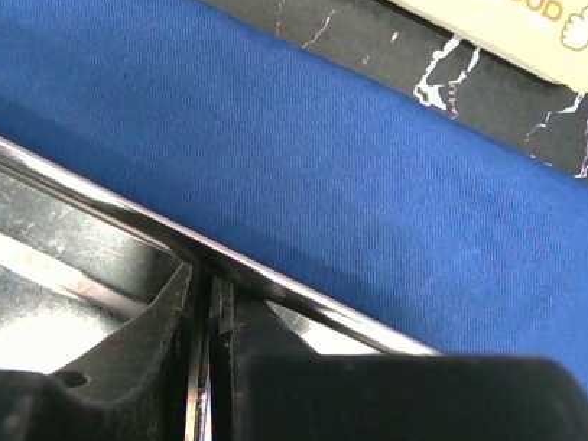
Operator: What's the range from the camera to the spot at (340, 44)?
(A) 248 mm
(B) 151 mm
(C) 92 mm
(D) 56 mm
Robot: (B) 151 mm
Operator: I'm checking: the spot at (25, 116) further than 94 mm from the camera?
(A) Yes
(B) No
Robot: (A) Yes
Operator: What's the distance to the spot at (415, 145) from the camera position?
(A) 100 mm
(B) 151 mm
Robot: (B) 151 mm
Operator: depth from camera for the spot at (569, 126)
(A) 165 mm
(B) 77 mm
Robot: (A) 165 mm
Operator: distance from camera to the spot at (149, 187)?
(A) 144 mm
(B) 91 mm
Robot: (A) 144 mm
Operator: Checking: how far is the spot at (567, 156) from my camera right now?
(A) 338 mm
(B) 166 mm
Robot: (B) 166 mm
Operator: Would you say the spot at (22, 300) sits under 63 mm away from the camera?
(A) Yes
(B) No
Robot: (B) No
